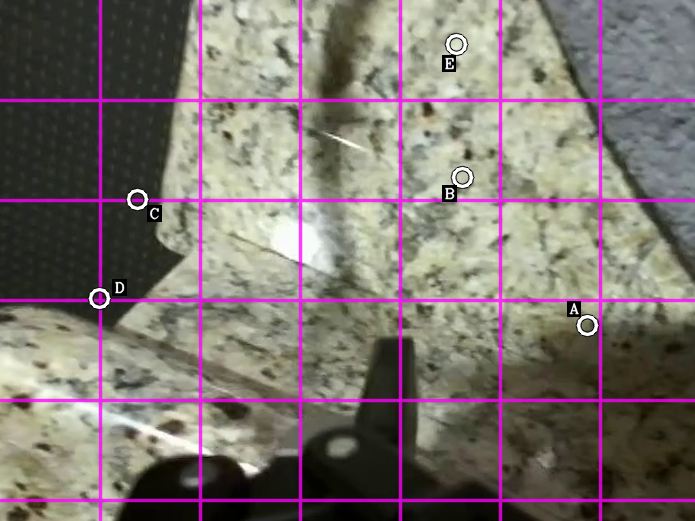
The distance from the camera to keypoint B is 29.9cm.
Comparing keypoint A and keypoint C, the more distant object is keypoint C.
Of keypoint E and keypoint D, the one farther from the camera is keypoint D.
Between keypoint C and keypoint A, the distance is 129.5cm.
